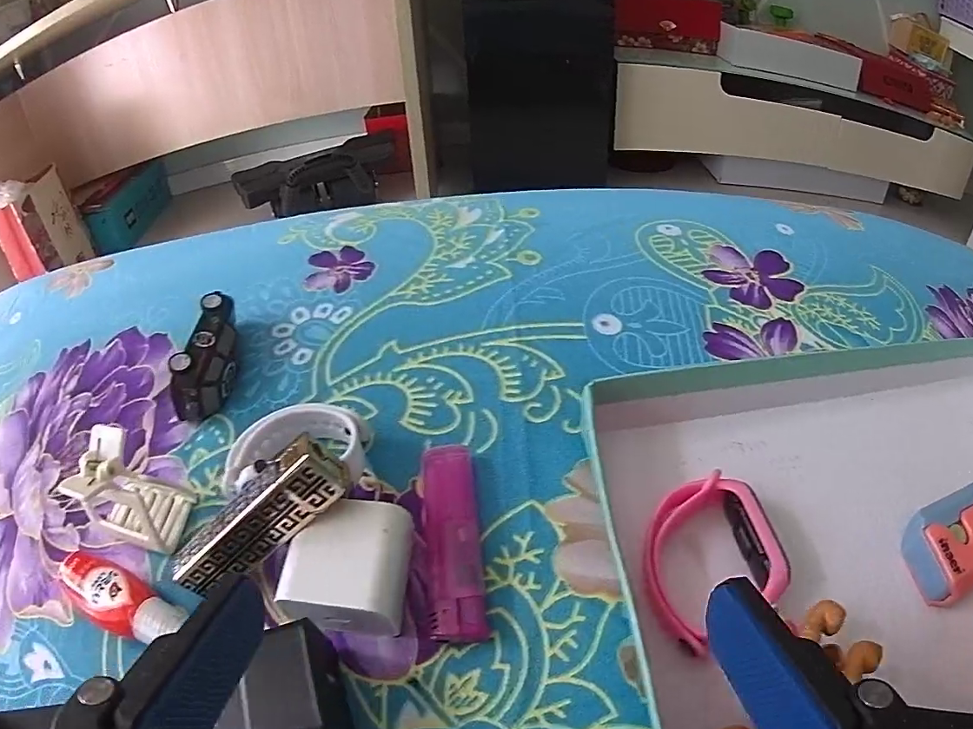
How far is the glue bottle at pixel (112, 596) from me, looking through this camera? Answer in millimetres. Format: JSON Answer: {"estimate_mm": 163}
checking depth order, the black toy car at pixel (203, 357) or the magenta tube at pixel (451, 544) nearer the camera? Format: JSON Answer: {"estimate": "magenta tube"}
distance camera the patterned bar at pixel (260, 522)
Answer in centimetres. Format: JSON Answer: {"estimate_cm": 17.1}
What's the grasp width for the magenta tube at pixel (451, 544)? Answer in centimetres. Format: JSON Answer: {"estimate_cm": 2.1}
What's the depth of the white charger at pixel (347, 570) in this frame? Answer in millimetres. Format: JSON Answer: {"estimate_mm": 169}
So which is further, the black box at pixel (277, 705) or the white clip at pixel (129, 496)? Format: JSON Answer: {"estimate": "white clip"}
